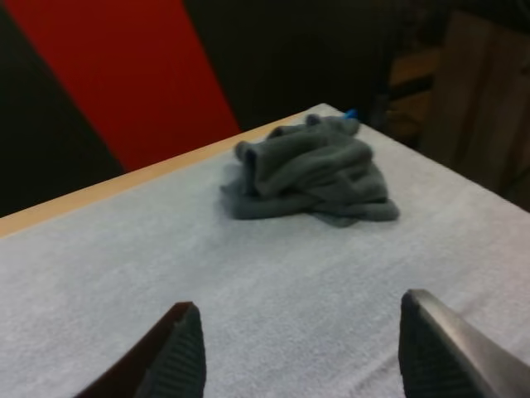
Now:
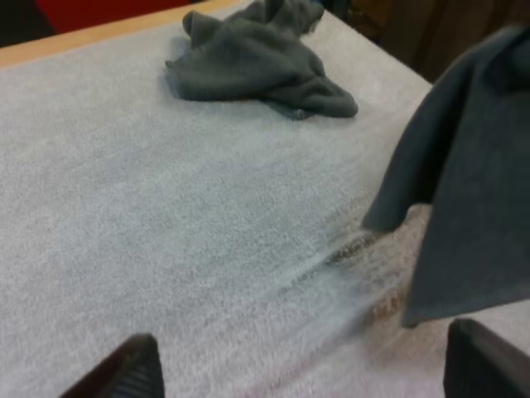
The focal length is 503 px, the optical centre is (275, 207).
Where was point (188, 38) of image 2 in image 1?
[239, 164]
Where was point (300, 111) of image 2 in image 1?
[344, 219]
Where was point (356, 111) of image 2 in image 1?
[398, 214]
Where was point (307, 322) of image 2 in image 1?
out of view
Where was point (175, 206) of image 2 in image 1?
[233, 322]
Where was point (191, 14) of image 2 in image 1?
[241, 143]
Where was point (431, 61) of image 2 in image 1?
[476, 151]
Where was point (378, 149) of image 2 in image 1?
[424, 249]
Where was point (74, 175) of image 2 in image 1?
[142, 299]
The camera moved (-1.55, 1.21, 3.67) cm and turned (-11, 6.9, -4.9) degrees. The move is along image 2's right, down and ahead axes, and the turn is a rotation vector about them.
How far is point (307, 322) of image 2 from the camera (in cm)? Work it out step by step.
Match in image 1: out of view, so can't triangulate
Depth by eye: about 44.6 cm
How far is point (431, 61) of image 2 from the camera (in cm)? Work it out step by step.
Match in image 1: (476, 151)
Lens distortion: small
Corrected for the turn = (476, 151) rotated by (11, -6.9, 4.9) degrees = (423, 69)
Parallax in x = 423 - 431 = -8 px, too small to triangulate
Depth by eye: about 162.3 cm
